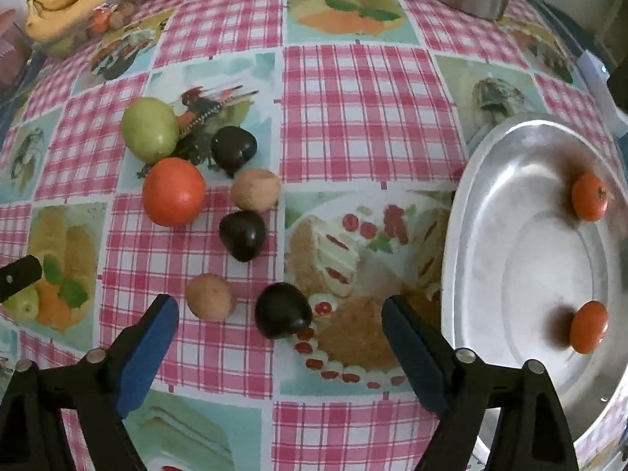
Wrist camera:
which direction does the silver plate at (508, 181) need to be dragged to reach the dark plum, right or left?
left
In the camera view, which way is the silver plate at (508, 181) from the brown fruit at (209, 296): left or right?
right
As the image shows it, is the orange tomato at (173, 191) left or right of the silver plate at (508, 181)?
left
With fingers that open to 0.5 in, is the dark plum narrow enough for the gripper to close around it? True or false?
false
